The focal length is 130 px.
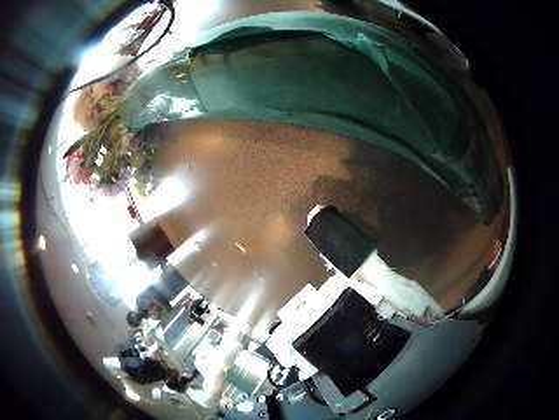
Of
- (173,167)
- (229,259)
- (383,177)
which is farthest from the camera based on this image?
(229,259)

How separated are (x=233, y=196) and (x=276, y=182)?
0.037 m

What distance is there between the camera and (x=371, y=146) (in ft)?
0.146

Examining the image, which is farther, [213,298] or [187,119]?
[213,298]

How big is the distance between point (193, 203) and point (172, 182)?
1.69 inches

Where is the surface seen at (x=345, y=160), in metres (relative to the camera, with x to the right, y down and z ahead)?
(0.030, -0.020, 0.052)

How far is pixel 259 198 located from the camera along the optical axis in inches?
3.23

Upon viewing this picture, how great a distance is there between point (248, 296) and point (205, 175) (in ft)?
0.629

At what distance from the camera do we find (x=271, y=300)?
15.4 cm

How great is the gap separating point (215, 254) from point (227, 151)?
134 millimetres

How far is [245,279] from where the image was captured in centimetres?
15.2

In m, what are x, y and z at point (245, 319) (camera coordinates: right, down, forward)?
(-0.096, 0.365, 0.340)

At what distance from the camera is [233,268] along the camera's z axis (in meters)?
0.152

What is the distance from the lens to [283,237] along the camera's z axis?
0.088m

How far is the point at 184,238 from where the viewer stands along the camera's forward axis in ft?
0.630

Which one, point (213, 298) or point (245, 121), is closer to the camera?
point (245, 121)

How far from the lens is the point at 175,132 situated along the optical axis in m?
0.088

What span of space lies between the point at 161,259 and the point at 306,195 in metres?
0.388

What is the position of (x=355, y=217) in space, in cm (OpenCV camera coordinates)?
(4.2, 0.6, 6.2)

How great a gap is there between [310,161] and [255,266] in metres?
0.110

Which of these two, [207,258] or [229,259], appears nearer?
[229,259]

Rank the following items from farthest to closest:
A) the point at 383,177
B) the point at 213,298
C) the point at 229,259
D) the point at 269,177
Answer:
the point at 213,298, the point at 229,259, the point at 269,177, the point at 383,177

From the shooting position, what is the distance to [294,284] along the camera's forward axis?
0.366 feet
